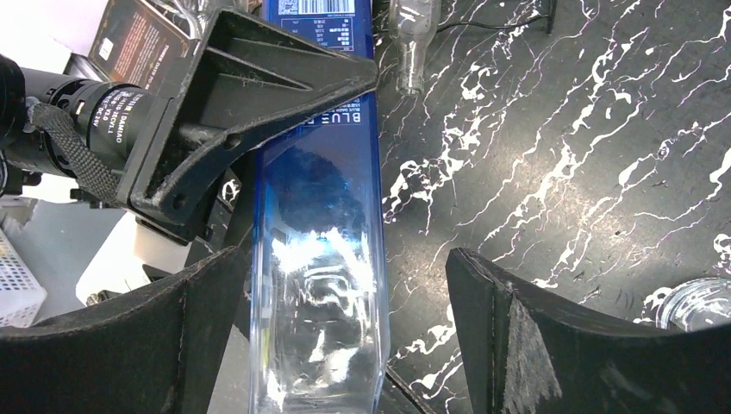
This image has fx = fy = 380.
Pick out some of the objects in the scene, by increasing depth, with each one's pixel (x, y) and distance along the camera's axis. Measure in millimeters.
- black cable: [93, 176], 188 mm
- clear glass bottle: [704, 303], 349 mm
- clear glass bottle: [413, 24], 392 mm
- white plastic basket: [21, 297], 677 mm

